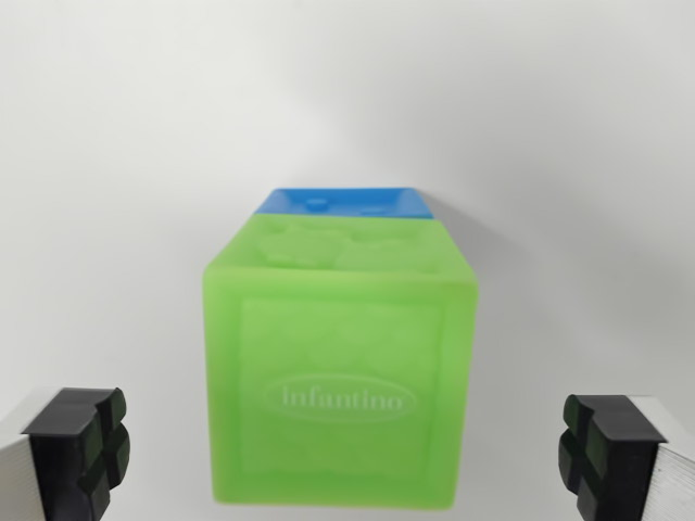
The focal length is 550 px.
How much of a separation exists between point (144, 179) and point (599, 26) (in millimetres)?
174

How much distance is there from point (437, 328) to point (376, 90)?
0.118m

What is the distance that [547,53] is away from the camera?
0.197 meters

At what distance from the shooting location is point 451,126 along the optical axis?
0.204 m

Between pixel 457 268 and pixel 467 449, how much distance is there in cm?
15.2

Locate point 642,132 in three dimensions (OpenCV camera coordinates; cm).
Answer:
(10.6, -4.8, 20.4)

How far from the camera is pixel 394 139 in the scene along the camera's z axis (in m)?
0.205

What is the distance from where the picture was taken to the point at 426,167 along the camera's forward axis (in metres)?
0.208

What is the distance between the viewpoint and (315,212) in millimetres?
178

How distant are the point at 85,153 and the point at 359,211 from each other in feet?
0.362

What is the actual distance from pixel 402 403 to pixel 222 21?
5.90 inches

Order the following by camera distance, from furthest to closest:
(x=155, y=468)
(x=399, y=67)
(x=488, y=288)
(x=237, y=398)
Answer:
(x=155, y=468) → (x=488, y=288) → (x=399, y=67) → (x=237, y=398)

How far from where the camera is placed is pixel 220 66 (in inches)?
7.79

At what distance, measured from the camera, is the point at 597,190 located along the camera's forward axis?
0.210 metres

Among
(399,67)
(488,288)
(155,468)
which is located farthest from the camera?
(155,468)

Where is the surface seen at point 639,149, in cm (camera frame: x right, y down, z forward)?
(10.5, -4.2, 20.6)

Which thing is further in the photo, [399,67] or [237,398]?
[399,67]

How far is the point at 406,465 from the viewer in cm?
11.8

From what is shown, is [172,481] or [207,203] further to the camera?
[172,481]

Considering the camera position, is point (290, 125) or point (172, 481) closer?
point (290, 125)

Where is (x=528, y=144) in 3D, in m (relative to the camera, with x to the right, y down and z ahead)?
(0.064, -0.044, 0.206)

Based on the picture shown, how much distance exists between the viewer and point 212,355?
0.358 feet
